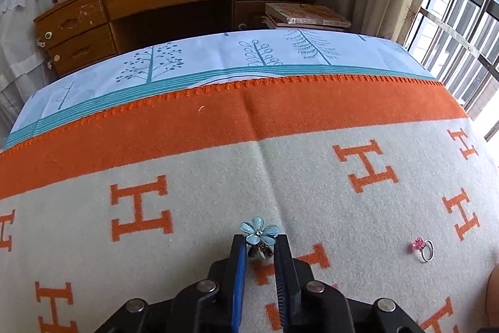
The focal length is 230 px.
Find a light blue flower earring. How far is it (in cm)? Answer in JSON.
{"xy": [262, 238], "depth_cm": 12.6}
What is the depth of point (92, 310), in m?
0.11
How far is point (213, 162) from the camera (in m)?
0.16
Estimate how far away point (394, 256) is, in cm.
13.4
